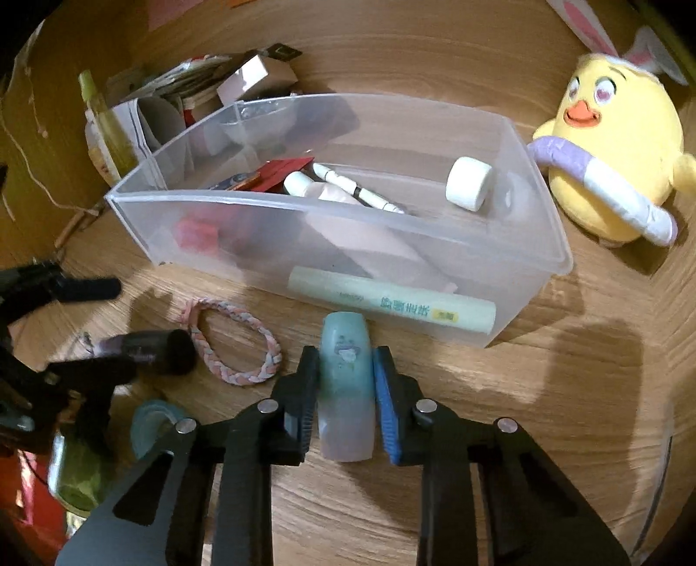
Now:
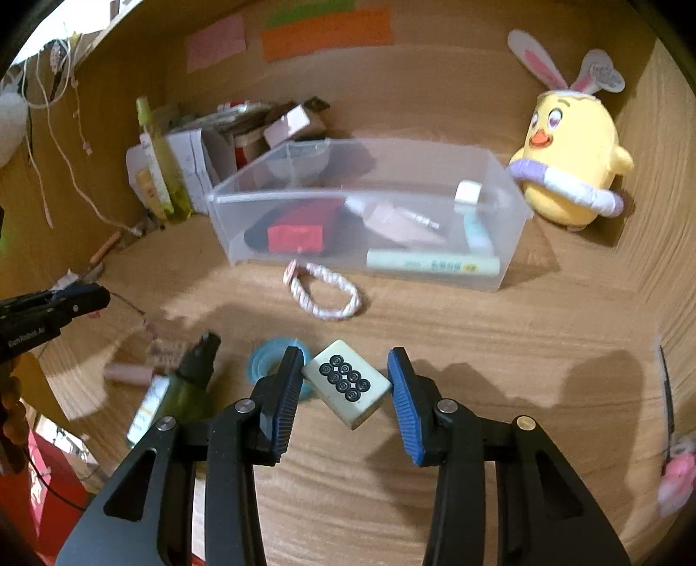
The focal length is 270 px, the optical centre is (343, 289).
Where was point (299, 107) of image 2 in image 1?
[256, 57]
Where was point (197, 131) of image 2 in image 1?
[134, 101]
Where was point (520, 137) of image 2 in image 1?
[551, 104]
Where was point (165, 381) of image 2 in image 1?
[62, 437]
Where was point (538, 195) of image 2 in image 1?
[570, 190]
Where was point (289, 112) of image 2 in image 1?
[245, 64]
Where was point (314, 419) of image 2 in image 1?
hidden
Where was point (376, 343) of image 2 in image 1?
hidden
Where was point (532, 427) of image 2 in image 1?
on the gripper
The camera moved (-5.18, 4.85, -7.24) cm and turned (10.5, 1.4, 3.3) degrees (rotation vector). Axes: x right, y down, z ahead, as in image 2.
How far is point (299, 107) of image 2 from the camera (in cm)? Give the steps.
In image 1: (256, 57)
Lens distortion: too large to triangulate
Depth ≈ 30.9 cm
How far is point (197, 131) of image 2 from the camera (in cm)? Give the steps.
In image 1: (134, 101)
Lens distortion: too large to triangulate
Depth ≈ 26.6 cm
